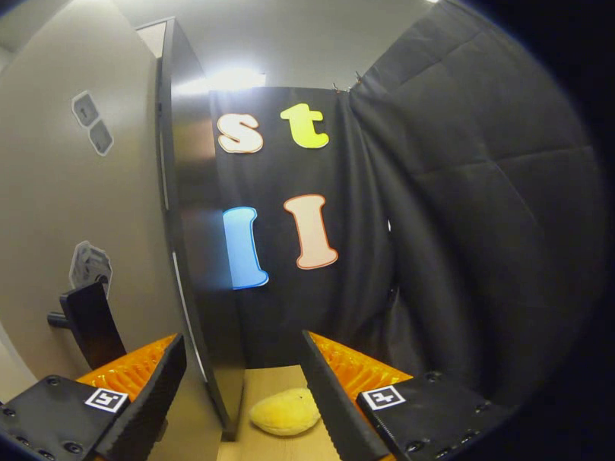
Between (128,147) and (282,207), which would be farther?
(282,207)

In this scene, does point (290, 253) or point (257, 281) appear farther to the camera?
point (290, 253)

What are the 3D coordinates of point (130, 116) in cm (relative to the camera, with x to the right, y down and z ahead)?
(-17.1, -13.9, 17.3)

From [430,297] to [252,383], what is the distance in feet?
2.318

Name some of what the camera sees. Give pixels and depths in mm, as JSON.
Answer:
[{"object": "black handle", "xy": [92, 323], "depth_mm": 74}]

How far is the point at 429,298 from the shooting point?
2.540 feet

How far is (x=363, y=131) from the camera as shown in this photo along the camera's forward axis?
1.108 metres

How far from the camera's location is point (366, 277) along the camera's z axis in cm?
100.5

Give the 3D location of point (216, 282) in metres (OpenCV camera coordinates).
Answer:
(-0.163, 0.110, 0.410)

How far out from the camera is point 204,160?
1.380 feet

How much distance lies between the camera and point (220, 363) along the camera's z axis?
344 mm

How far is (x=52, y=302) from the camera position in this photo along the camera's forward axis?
6.9 cm

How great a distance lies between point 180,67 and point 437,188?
2.577 ft

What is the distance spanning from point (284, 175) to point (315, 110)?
0.488 meters

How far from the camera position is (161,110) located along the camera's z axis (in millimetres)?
240

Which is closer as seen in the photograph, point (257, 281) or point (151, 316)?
point (151, 316)

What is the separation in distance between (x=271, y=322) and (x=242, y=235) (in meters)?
0.396

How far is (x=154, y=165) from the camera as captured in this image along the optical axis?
0.234 meters
